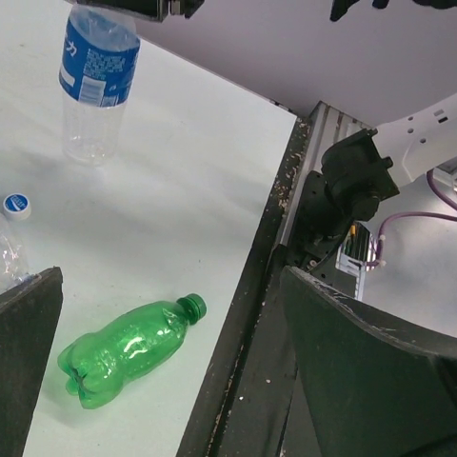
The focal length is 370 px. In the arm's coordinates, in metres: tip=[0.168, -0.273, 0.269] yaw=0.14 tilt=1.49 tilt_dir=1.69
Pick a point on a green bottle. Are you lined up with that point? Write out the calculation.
Green bottle: pixel (106, 359)
Spot straight below the gripper: (115, 387)
Offset right in the picture ≈ -0.011 m
Offset up in the picture ≈ 0.021 m
Picture right, in the arm's axes = (cos(yaw), sin(yaw)) = (cos(0.14), sin(0.14)) = (0.990, 0.140)
Picture up, in the arm's axes = (-sin(yaw), cos(yaw)) = (-0.140, 0.990)
Move = offset right × picture right + offset up × picture up = -0.011 × (0.990, 0.140) + 0.021 × (-0.140, 0.990) = (-0.014, 0.019) m
Goal = tip + move = (0.168, -0.273) + (-0.014, 0.019) = (0.154, -0.254) m
Length of the move = √((-0.014)² + 0.019²) = 0.024 m
Lined up (within 0.02 m)? 0.024 ≥ 0.02, so no
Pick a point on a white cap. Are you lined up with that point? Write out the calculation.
White cap: pixel (16, 205)
Spot straight below the gripper: (115, 387)
Offset right in the picture ≈ -0.128 m
Offset up in the picture ≈ 0.202 m
Picture right, in the arm's axes = (cos(yaw), sin(yaw)) = (cos(0.14), sin(0.14)) = (0.990, 0.140)
Picture up, in the arm's axes = (-sin(yaw), cos(yaw)) = (-0.140, 0.990)
Move = offset right × picture right + offset up × picture up = -0.128 × (0.990, 0.140) + 0.202 × (-0.140, 0.990) = (-0.155, 0.182) m
Goal = tip + move = (0.168, -0.273) + (-0.155, 0.182) = (0.013, -0.091) m
Length of the move = √((-0.155)² + 0.182²) = 0.239 m
Lined up (within 0.02 m)? 0.239 ≥ 0.02, so no
